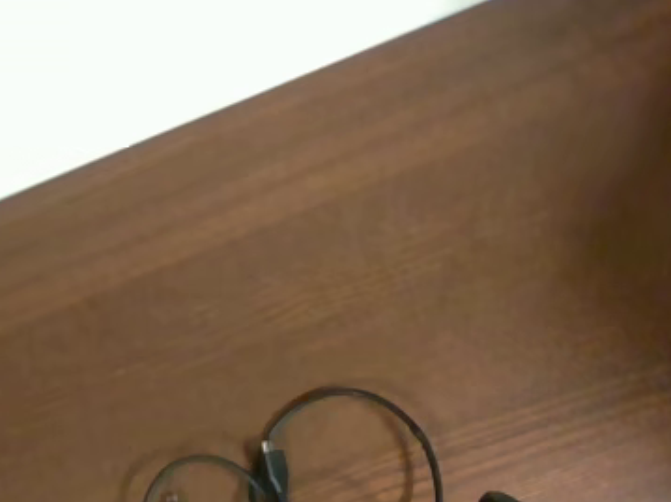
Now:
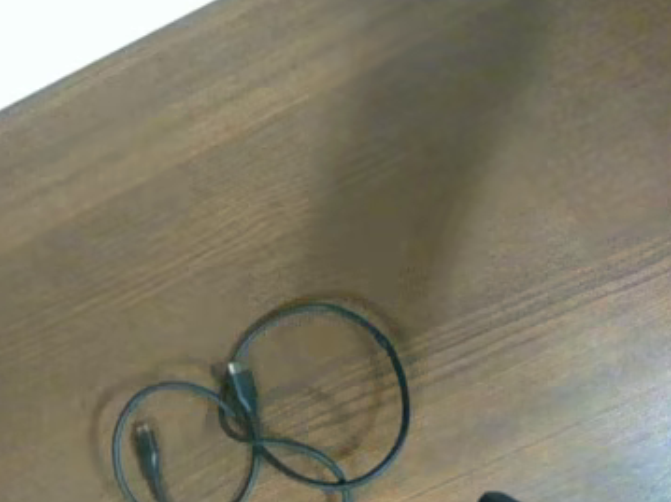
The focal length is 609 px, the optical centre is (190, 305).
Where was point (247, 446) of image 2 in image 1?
out of view
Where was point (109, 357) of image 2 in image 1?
[144, 425]
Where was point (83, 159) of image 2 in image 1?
[134, 229]
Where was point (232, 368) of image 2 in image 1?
[265, 447]
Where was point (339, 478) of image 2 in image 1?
out of view
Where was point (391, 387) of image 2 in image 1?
[424, 480]
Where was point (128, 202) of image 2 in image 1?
[174, 274]
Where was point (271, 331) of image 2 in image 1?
[307, 413]
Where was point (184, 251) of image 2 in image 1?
[225, 326]
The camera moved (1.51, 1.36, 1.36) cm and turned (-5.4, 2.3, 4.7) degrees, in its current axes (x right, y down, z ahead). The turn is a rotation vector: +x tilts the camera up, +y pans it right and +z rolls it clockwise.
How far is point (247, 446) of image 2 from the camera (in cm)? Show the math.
Match in image 1: out of view, so can't triangulate
Depth by eye ≈ 48.3 cm
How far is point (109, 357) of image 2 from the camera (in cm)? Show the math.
Match in image 1: (144, 425)
Lens distortion: small
With the camera's turn undone = (144, 425) rotated by (5.4, -2.3, -4.7) degrees = (128, 371)
Shift in x = 128 - 109 = 19 px
Pixels from centre = 128 - 190 = -62 px
Depth = (focal length * move right - pixels from centre * move ahead) / shift = (609 * 1.51 - (-62) * 1.36) / 19 = (919.59 - (-84.32)) / 19 = 1003.91 / 19 = 52.8 cm
